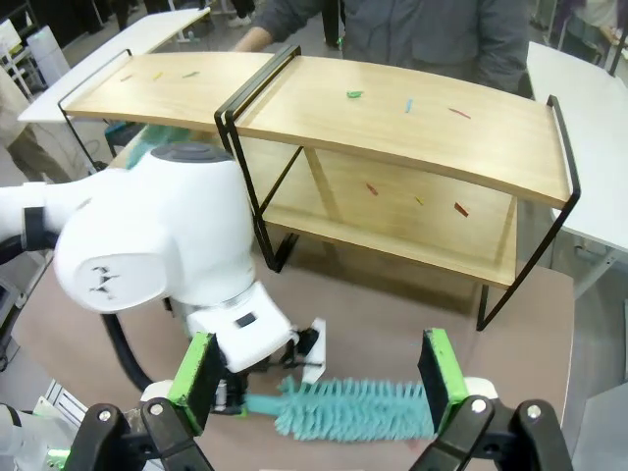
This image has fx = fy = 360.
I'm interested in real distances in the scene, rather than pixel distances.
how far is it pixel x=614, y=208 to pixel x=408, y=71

The vector from pixel x=614, y=208 to pixel x=408, y=71 has a length of 68.9 cm.

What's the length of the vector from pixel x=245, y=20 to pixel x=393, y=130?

The Euclidean distance from pixel x=245, y=20 to pixel x=393, y=130 measures 444.7 cm.

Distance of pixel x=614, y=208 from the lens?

In camera coordinates, pixel x=614, y=208 has a depth of 67.2 cm.

